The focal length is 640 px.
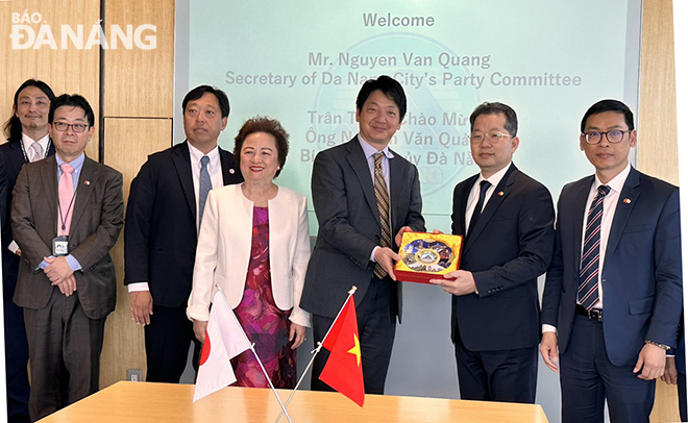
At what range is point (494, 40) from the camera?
13.3 feet

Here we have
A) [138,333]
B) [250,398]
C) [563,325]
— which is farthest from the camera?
[138,333]

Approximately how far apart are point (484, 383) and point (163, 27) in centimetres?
302

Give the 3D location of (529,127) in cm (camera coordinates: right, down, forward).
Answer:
(116, -53, 403)

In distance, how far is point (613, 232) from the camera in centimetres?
273

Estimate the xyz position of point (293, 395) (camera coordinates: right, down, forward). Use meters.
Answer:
(-0.17, 0.62, 2.17)

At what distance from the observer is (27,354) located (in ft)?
13.4

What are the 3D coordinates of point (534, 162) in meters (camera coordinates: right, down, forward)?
(1.20, -0.31, 4.04)

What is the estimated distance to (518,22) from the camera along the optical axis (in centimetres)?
403

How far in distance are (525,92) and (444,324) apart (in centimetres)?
155

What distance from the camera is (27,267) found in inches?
143

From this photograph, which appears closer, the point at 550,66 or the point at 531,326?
the point at 531,326

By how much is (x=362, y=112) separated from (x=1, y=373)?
213cm

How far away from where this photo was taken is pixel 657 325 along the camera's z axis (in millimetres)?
2617

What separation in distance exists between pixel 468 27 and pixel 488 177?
137 centimetres

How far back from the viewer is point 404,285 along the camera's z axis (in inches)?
162

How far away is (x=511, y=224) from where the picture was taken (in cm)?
302

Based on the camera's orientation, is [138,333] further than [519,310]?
Yes

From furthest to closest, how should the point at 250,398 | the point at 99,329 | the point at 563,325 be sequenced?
the point at 99,329
the point at 563,325
the point at 250,398

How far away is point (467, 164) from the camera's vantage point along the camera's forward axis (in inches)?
161

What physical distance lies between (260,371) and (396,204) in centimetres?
111

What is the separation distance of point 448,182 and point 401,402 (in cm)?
218

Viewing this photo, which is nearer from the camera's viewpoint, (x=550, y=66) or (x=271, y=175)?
(x=271, y=175)
